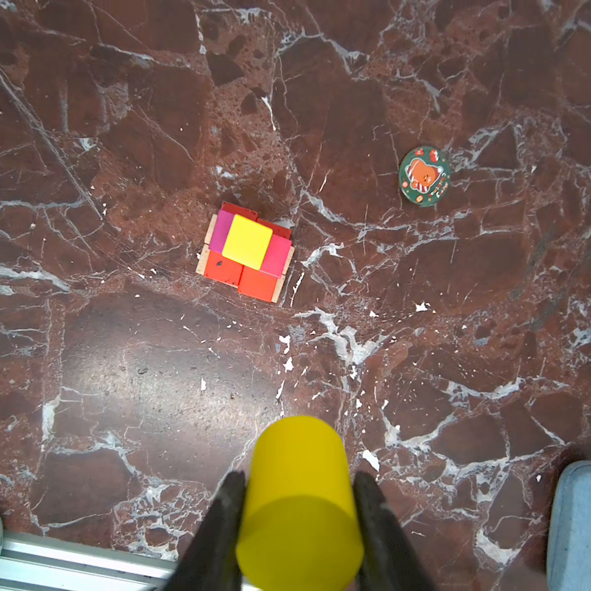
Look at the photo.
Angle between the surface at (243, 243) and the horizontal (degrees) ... 1
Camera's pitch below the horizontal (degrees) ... 79
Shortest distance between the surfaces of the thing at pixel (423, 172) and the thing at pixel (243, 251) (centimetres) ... 11.2
